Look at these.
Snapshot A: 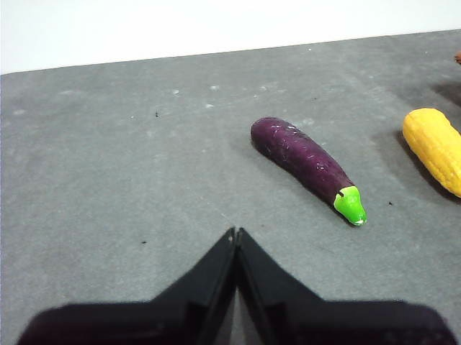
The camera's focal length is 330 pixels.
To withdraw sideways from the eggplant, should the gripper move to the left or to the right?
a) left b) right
a) left
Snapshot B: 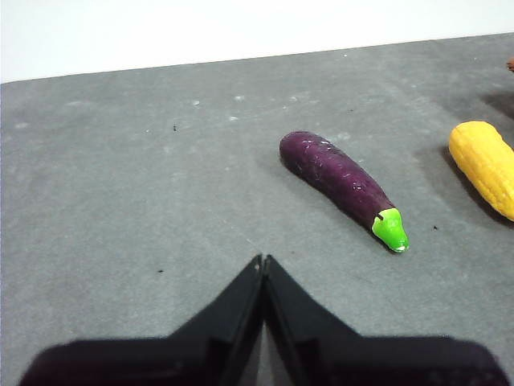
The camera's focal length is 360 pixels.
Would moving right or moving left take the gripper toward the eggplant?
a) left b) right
b) right
